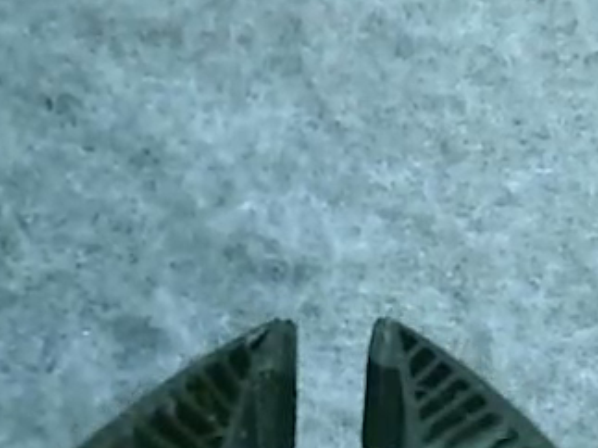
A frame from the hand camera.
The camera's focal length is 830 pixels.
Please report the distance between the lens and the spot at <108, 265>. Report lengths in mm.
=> The depth of the spot at <108, 265> is 142 millimeters.
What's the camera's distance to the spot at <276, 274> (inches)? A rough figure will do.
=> The distance from the camera to the spot at <276, 274> is 6 inches.
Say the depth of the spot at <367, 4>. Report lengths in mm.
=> The range from the camera to the spot at <367, 4> is 156 millimeters.
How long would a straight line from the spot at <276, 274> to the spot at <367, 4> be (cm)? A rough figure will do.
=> The distance from the spot at <276, 274> to the spot at <367, 4> is 5 centimeters.
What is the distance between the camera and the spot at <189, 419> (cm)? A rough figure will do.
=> The camera sees the spot at <189, 419> at a depth of 10 centimeters.
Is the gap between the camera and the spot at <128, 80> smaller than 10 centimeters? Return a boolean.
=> false
